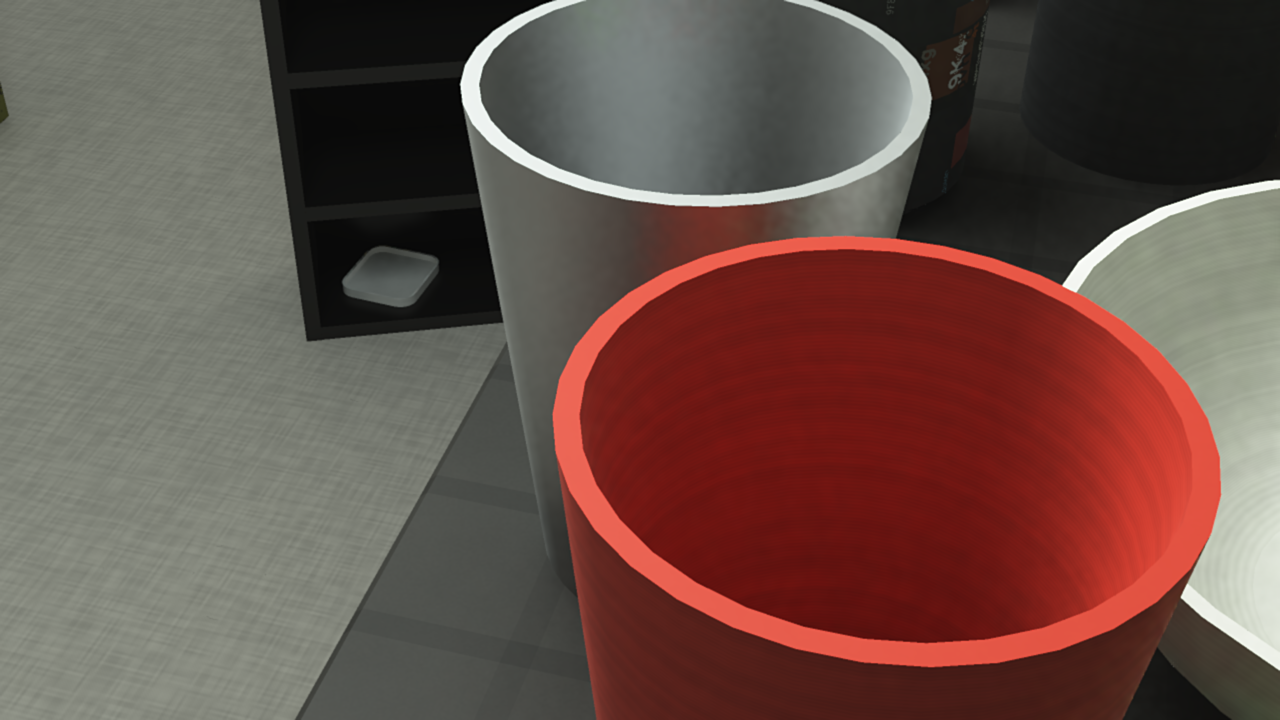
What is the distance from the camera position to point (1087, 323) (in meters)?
0.200

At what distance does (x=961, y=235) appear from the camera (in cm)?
42.2

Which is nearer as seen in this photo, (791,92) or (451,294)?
(791,92)

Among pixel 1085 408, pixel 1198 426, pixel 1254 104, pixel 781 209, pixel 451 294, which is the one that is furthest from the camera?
pixel 451 294

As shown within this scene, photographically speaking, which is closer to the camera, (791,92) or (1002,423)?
(1002,423)

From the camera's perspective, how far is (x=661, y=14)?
0.299m

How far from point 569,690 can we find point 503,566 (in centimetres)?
3.5

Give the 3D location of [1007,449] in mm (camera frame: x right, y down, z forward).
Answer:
(49, 12, 216)

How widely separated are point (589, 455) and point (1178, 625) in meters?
0.112

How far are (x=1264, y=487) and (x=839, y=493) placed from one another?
14.7 centimetres

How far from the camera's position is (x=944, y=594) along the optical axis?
0.234 meters

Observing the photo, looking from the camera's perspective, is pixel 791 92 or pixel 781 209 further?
pixel 791 92

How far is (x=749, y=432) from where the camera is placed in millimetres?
223

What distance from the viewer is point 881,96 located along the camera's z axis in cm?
28.2

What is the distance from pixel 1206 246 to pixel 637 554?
215mm

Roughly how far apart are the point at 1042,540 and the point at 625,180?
12.8 centimetres

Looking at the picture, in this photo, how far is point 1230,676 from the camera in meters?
0.246

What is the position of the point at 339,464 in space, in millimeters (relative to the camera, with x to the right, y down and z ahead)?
(-308, 107, 1656)

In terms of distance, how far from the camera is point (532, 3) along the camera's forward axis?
1.755m

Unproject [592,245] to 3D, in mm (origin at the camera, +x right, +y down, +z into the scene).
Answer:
(-7, -18, 248)

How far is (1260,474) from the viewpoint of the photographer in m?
0.339

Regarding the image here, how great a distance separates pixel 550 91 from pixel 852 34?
0.055 m

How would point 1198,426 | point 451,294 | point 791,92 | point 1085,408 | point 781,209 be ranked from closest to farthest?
point 1198,426 < point 1085,408 < point 781,209 < point 791,92 < point 451,294
